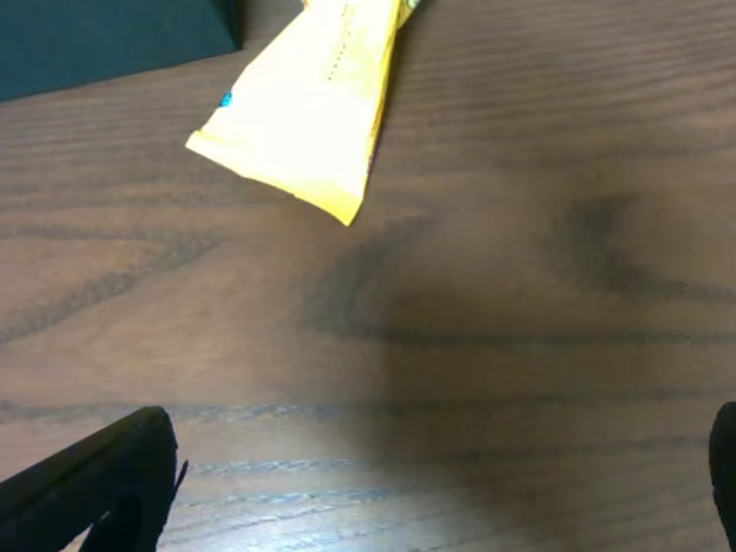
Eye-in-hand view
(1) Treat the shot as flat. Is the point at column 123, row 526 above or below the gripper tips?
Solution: Below.
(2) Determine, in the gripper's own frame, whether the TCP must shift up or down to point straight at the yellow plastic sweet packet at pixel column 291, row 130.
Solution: Up.
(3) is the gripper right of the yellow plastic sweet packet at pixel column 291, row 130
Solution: Yes.
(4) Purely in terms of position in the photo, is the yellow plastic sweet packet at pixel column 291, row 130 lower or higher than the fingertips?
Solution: Higher.
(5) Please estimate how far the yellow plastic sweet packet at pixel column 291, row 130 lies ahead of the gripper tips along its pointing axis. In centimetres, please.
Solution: 13.1 centimetres.
